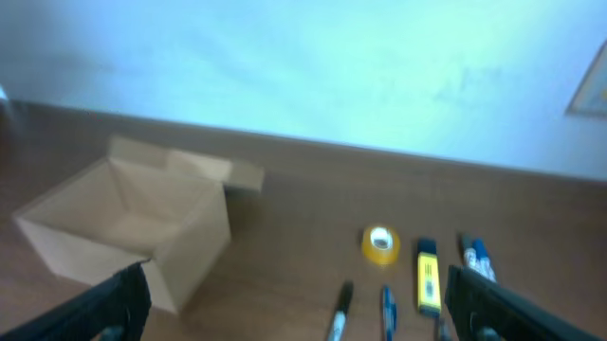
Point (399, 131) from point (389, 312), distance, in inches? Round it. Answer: 16 in
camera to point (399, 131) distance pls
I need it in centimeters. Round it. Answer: 66 cm
